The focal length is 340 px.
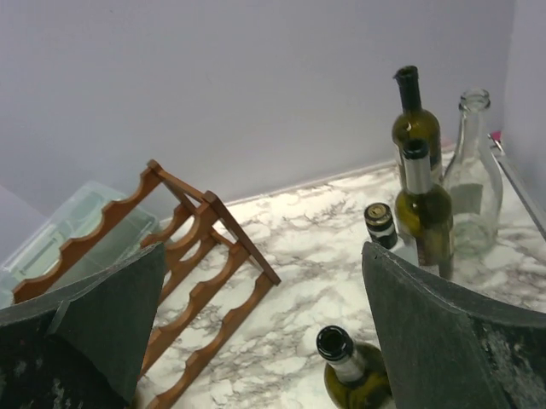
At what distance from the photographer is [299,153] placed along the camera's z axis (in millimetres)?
783

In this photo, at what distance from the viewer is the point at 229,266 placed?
57.7cm

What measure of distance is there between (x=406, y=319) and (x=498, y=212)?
48.7cm

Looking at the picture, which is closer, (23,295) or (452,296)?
(452,296)

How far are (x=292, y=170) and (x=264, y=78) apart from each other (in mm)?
244

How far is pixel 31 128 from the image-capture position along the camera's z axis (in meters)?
0.748

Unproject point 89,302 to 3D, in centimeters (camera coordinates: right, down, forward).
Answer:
(-5.0, 2.6, 8.9)

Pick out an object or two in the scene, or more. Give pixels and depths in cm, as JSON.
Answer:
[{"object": "uncapped green bottle", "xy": [345, 362], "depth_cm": 27.4}]

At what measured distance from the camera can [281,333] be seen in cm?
60.7

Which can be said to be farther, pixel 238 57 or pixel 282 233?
pixel 282 233

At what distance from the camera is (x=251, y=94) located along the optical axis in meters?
0.675

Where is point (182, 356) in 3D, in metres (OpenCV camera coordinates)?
(-0.182, 0.295, 0.653)

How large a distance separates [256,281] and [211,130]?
34.5 centimetres

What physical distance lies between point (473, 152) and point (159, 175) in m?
0.522

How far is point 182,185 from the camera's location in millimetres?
581

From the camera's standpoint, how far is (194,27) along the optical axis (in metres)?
0.584

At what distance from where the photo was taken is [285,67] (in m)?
0.632

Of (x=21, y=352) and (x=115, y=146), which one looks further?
(x=115, y=146)
